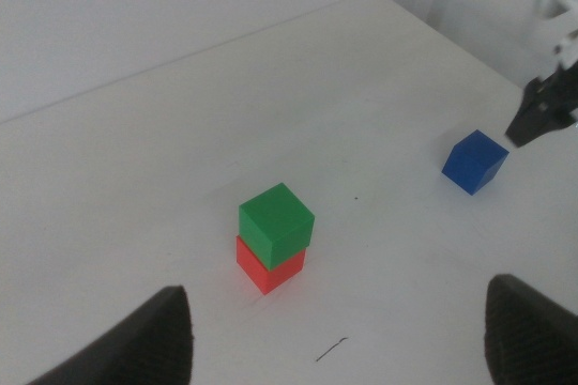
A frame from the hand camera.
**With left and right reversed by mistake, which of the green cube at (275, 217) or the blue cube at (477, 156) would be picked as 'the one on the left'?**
the blue cube

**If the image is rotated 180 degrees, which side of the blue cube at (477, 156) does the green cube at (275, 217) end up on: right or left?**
right

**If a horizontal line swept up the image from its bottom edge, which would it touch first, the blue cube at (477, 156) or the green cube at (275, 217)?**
the green cube

